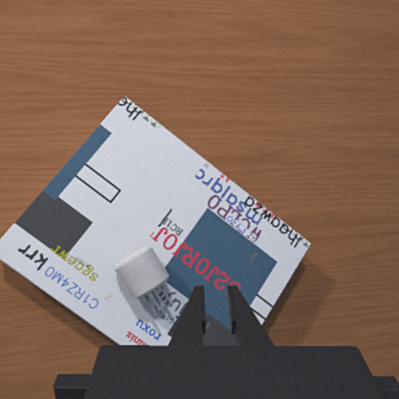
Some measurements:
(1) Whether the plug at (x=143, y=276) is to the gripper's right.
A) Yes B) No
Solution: B
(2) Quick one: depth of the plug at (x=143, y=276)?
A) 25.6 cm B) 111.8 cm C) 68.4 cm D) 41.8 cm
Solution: A
